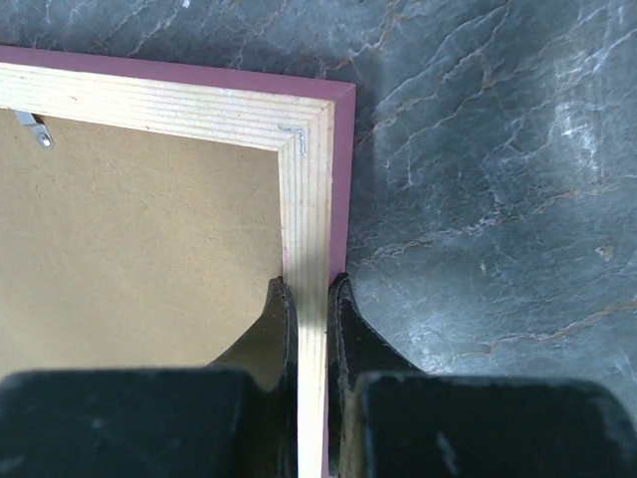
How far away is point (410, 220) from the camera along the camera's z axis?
0.136 metres

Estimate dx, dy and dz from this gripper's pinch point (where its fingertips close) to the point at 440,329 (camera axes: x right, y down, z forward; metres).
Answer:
(0.045, 0.015, 0.006)

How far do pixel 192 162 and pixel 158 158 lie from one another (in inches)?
0.55

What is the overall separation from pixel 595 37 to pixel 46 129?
0.173 meters

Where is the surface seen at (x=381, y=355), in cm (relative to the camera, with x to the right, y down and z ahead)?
(1.2, 2.3, 8.3)

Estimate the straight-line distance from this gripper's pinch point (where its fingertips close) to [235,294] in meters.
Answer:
0.038

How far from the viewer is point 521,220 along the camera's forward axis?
4.86 inches

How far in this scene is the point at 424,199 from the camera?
0.428 feet

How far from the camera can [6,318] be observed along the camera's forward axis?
0.816 feet

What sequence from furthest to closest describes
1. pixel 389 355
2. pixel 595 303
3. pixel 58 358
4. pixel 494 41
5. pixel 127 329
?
pixel 58 358
pixel 127 329
pixel 595 303
pixel 494 41
pixel 389 355

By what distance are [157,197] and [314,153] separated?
74 mm

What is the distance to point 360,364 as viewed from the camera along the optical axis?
0.257 ft

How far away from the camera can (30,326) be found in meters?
0.244

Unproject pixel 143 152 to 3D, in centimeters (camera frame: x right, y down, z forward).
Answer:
(-6.0, -3.0, 14.8)

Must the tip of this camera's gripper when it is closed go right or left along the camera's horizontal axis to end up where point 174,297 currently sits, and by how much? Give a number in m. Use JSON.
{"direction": "left", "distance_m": 0.061}

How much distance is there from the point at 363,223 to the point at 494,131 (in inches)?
1.91

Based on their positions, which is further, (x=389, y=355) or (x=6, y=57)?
(x=6, y=57)

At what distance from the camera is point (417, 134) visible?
0.121 meters

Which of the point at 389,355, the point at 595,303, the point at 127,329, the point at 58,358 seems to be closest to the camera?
the point at 389,355

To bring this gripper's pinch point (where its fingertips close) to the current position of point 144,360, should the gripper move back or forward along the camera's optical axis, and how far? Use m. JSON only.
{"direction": "forward", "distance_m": 0.072}

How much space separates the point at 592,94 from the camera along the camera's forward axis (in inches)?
3.99

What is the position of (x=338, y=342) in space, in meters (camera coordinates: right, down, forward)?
(0.004, 0.022, 0.092)

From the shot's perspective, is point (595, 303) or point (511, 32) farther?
point (595, 303)

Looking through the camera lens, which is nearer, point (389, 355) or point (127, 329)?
point (389, 355)

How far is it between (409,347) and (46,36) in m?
0.170

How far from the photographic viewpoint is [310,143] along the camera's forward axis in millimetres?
110

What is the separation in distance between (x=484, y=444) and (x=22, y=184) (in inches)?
8.08
